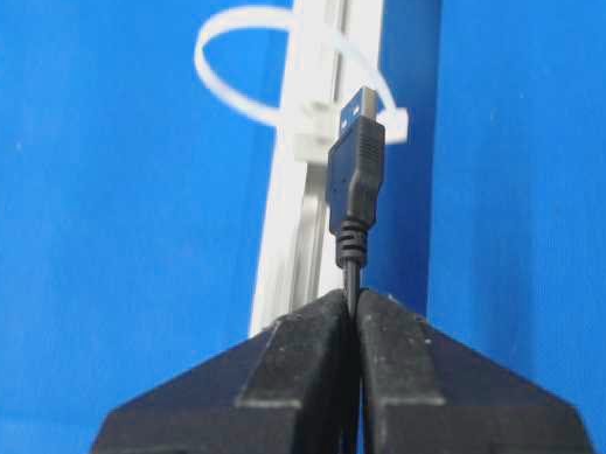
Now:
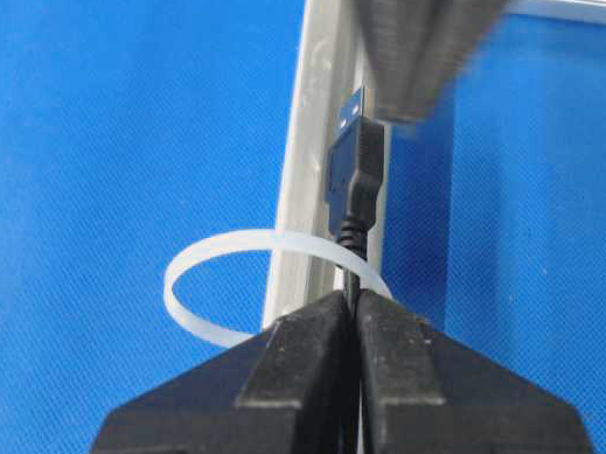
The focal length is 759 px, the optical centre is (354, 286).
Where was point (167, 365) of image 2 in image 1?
[195, 167]
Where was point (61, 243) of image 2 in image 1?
[101, 70]
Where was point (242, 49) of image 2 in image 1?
out of view
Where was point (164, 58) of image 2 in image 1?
out of view
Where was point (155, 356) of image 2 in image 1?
[185, 160]
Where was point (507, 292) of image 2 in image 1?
[488, 113]
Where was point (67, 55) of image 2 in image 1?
out of view
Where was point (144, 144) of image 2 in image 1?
out of view
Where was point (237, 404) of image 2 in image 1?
on the gripper
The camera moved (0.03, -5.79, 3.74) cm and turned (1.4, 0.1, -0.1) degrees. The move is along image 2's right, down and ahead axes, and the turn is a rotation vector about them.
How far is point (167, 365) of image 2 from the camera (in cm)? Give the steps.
Match in image 1: (195, 167)
Lens distortion: small
Corrected for the turn = (195, 167) rotated by (-1.4, -0.1, 0.1) degrees = (194, 186)
Shift in y = 186 - 365 = -179 px
Pixels from centre = 186 - 286 = -100 px
Depth = (focal length * move down - pixels from centre * move ahead) / shift = (759 * (-5.79) - (-100) * 3.74) / (-179) = (-4394.61 - (-374)) / (-179) = -4020.61 / (-179) = 22.5 cm
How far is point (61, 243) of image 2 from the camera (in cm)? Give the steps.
Match in image 1: (101, 70)
Lens distortion: small
Corrected for the turn = (101, 70) rotated by (-1.4, -0.1, 0.1) degrees = (102, 89)
Shift in y = 89 - 243 = -154 px
Pixels from centre = 89 - 286 = -197 px
Depth = (focal length * move down - pixels from centre * move ahead) / shift = (759 * (-5.79) - (-197) * 3.74) / (-154) = (-4394.61 - (-736.78)) / (-154) = -3657.83 / (-154) = 23.8 cm
